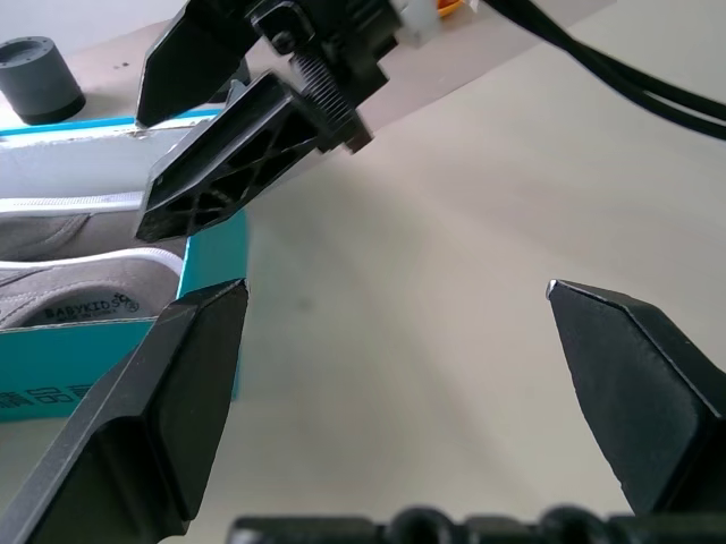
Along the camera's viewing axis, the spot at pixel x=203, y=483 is 0.073 m out.
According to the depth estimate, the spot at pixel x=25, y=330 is 0.157 m from the camera.
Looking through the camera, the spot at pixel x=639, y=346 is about 0.073 m away.
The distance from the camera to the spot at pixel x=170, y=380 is 0.064 m.
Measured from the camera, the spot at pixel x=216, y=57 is 0.176 m away.
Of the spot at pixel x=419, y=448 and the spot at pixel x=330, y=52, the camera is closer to the spot at pixel x=330, y=52.
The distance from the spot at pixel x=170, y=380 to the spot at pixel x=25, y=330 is 0.130 m.
